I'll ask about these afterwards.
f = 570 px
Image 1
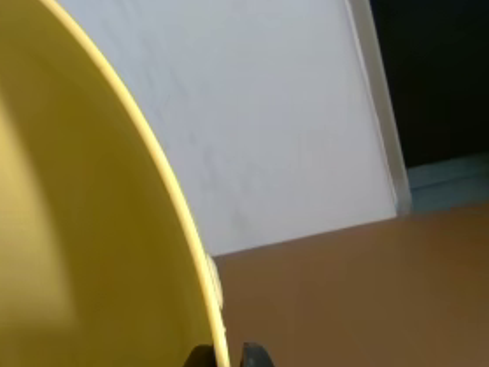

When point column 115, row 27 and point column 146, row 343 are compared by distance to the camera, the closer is point column 146, row 343.
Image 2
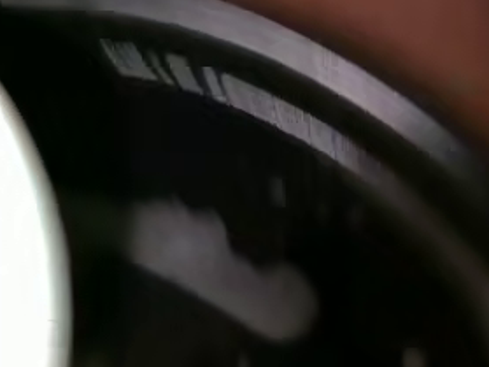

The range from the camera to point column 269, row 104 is six inches.
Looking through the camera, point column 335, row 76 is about six inches away.
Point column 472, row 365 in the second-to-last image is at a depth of twenty-eight inches.
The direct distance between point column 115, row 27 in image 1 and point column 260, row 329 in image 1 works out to nineteen inches.
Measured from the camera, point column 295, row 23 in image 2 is six inches away.
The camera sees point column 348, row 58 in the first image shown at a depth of twenty-six inches.
